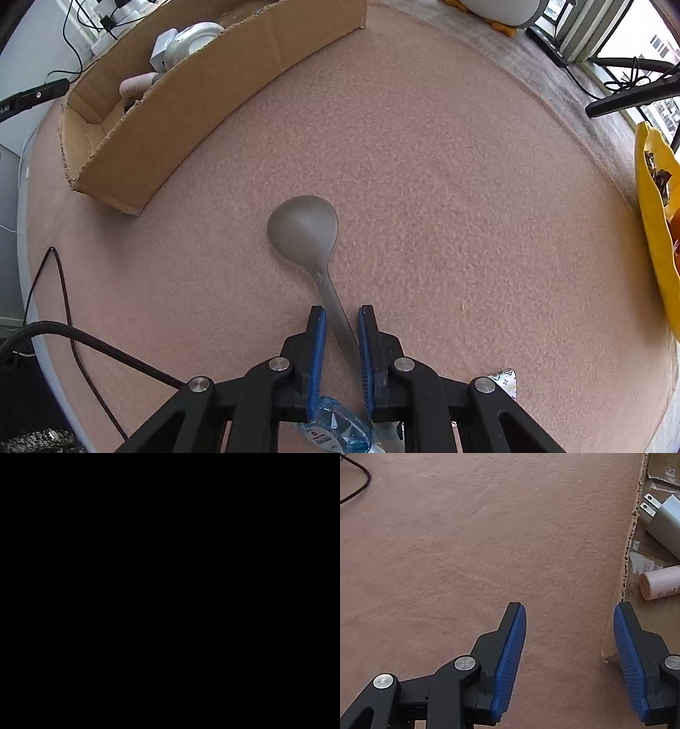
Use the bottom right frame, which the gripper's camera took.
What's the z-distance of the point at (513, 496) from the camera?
Its depth is about 9.3 inches.
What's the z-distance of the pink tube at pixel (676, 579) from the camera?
Its depth is about 6.6 inches.
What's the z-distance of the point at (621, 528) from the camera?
Its depth is about 8.4 inches.
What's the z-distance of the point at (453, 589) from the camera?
Its depth is about 8.5 inches.
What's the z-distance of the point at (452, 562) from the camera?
Its depth is about 8.8 inches.
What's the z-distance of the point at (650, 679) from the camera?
Its depth is about 2.9 inches.
